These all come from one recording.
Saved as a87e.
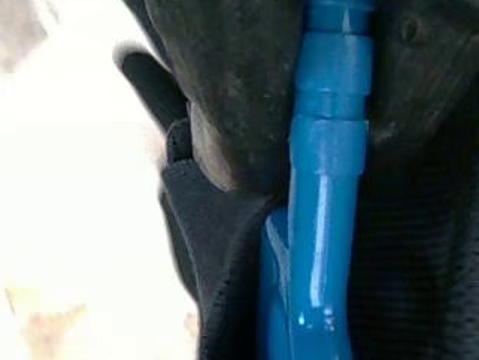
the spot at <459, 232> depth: 6.8cm.
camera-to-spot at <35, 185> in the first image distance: 88.5cm.
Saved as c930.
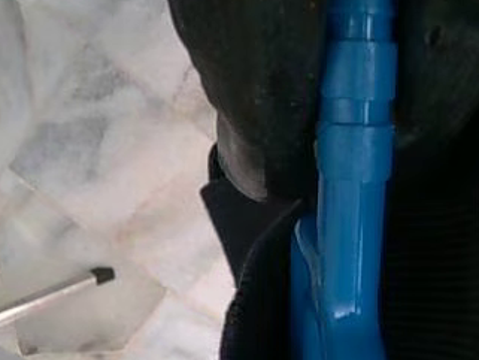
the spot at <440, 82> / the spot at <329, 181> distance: 1.7cm.
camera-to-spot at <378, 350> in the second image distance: 6.9cm.
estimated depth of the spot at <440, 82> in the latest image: 6.5cm.
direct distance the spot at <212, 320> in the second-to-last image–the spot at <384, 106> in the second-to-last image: 4.0cm.
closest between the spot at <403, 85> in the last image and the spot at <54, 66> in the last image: The spot at <403, 85> in the last image.
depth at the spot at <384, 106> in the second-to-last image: 6.5cm.
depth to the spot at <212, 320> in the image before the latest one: 8.5cm.
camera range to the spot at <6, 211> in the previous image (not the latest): 90.9cm.
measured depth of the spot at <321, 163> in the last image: 6.9cm.
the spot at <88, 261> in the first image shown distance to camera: 95.6cm.
